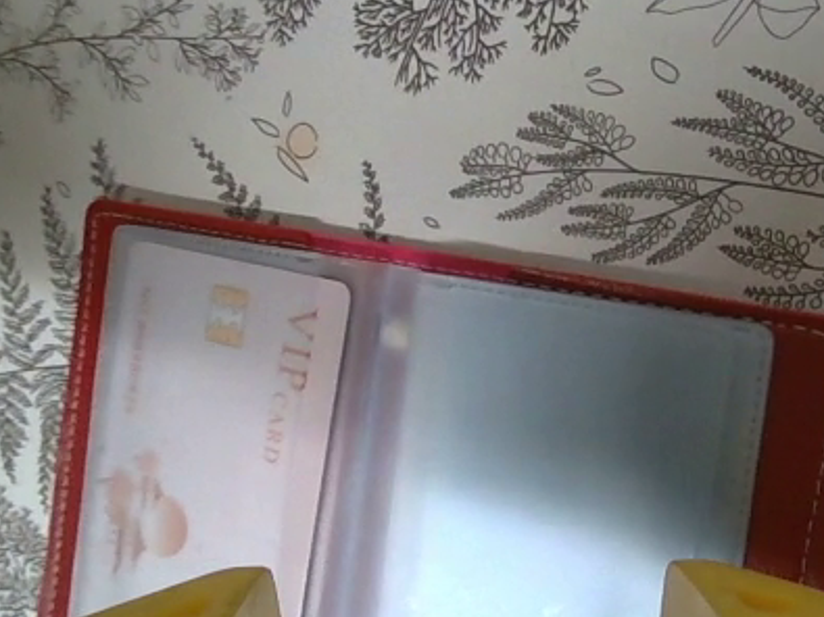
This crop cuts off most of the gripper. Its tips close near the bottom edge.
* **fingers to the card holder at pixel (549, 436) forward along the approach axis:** 4.9 cm.
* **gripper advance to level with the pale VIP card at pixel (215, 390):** 7.8 cm.
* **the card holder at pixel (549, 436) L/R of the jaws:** Right.
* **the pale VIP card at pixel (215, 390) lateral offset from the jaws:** 5.2 cm to the left.
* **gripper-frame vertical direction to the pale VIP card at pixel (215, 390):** Down.
